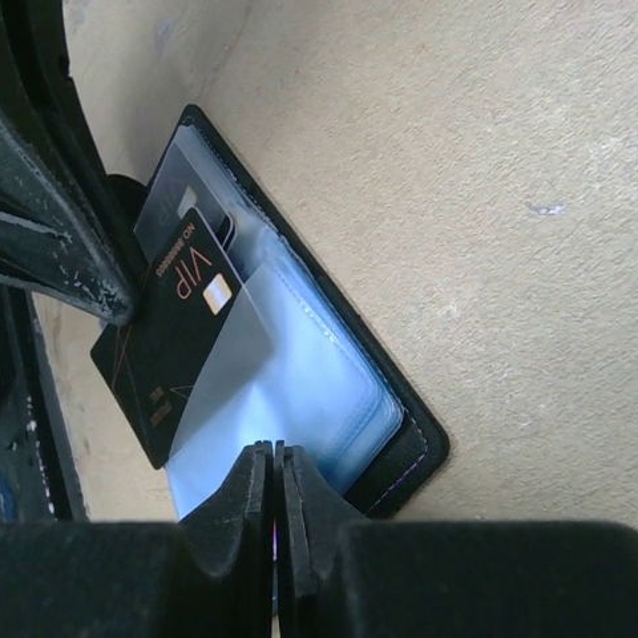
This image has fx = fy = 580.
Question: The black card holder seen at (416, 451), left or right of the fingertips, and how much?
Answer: For the black card holder seen at (416, 451): 3.2cm right.

